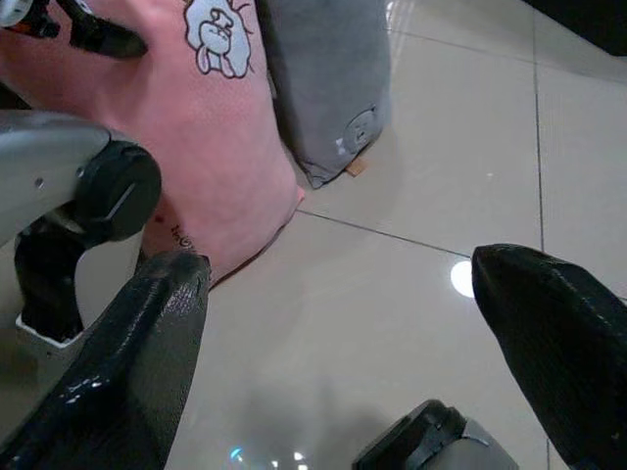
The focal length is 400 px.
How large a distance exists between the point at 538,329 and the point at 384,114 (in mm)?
594

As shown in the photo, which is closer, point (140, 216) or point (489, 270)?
point (489, 270)

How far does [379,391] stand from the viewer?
490 mm

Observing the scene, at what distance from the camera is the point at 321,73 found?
0.52 metres

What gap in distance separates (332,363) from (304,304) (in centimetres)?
8.7

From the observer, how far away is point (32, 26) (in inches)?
9.72

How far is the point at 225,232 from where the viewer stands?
486mm

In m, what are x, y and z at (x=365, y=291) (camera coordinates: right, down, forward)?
(0.074, 0.085, 0.562)

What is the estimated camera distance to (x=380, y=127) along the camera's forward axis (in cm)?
64.7

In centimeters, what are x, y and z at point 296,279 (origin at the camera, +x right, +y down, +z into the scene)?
(-2.4, 6.8, 56.2)

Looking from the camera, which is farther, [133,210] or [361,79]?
[361,79]

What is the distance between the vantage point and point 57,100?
33.1cm

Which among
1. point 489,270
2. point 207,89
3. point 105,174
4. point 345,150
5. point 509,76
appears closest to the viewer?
point 489,270

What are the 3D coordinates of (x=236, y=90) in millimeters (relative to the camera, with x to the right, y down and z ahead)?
(-76, -140, 397)

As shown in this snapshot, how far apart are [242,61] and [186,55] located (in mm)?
64

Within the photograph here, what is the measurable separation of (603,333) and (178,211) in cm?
40.9

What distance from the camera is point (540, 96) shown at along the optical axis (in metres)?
0.79

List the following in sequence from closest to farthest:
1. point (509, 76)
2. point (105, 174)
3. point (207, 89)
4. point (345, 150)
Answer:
1. point (105, 174)
2. point (207, 89)
3. point (345, 150)
4. point (509, 76)

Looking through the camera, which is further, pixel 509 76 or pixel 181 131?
pixel 509 76

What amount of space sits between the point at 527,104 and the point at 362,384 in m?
0.63

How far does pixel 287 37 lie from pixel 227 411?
1.485 feet

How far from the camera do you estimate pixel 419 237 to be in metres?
0.62

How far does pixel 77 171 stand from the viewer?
0.29 metres
